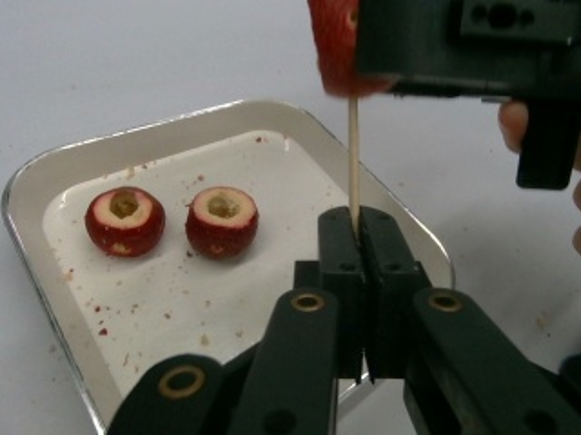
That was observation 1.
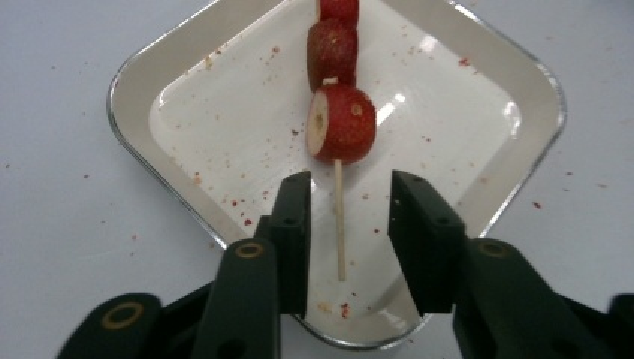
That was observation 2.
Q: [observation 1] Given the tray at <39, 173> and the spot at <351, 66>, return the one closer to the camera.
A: spot at <351, 66>
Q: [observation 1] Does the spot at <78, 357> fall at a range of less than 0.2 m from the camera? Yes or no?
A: yes
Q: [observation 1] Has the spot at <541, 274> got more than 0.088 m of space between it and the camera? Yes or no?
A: yes
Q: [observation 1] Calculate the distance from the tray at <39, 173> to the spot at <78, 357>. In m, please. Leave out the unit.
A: 0.085
